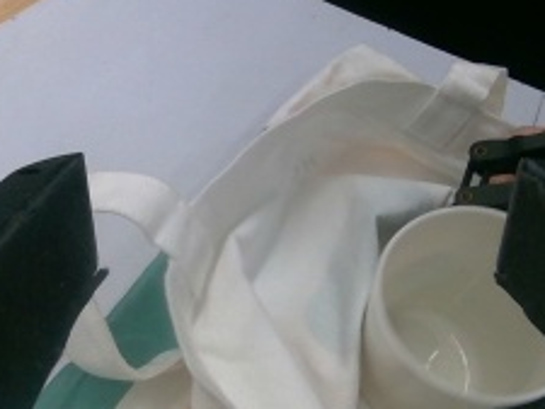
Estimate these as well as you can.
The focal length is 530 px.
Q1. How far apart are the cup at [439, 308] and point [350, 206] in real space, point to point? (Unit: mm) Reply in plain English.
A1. Around 72 mm.

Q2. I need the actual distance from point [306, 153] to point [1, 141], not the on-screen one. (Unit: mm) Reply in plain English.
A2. Best guess: 198 mm.

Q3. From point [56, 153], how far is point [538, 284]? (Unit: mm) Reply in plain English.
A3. Around 307 mm.

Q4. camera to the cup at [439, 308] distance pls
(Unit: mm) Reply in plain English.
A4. The camera is 252 mm from the cup at [439, 308].

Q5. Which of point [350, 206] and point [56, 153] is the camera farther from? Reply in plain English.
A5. Point [56, 153] is more distant.

